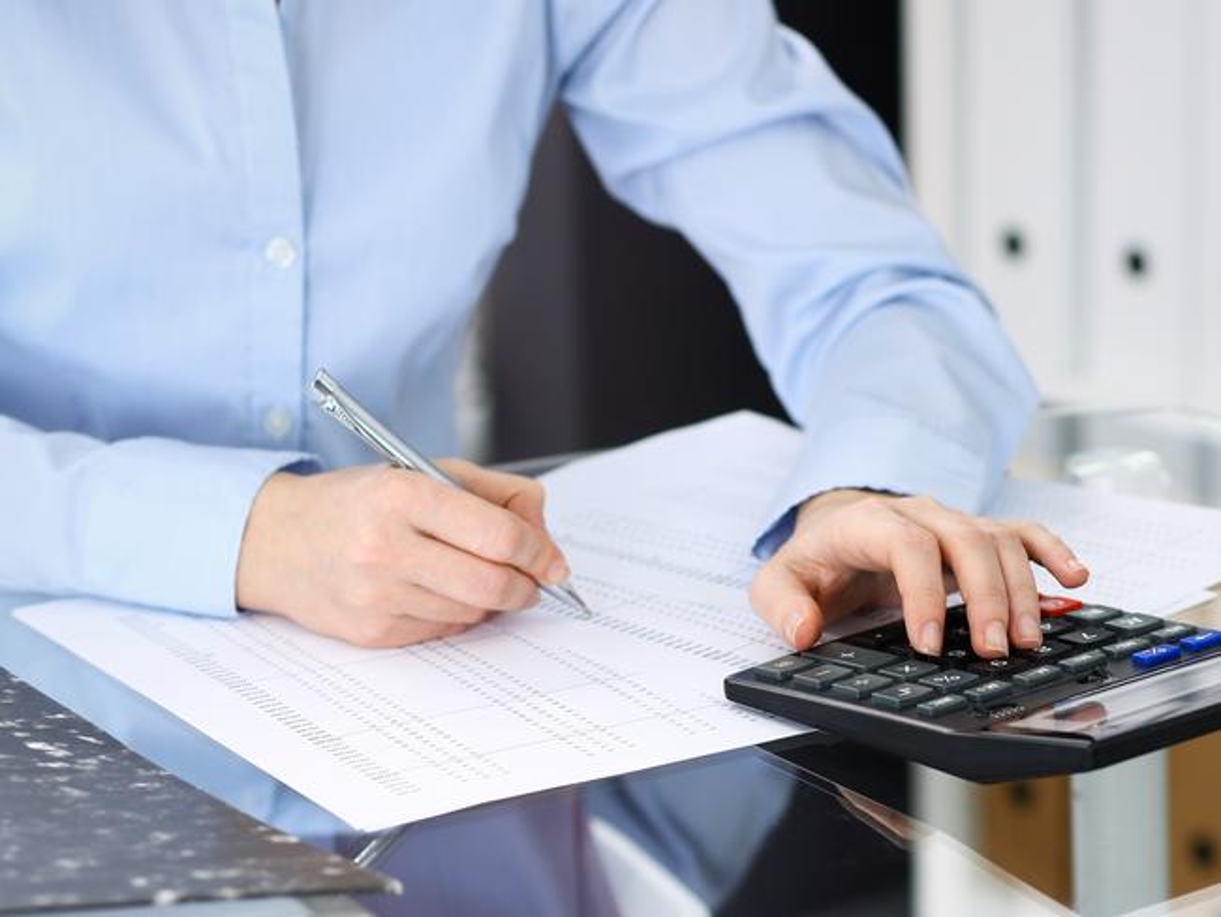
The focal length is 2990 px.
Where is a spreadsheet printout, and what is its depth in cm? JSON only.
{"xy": [508, 664], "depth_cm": 105.1}
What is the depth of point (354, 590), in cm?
107.2
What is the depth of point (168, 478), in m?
1.166
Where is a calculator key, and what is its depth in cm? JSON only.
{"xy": [850, 656], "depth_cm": 99.4}
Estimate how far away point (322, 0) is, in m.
1.319
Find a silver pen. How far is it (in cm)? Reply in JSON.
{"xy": [401, 453], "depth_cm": 109.9}
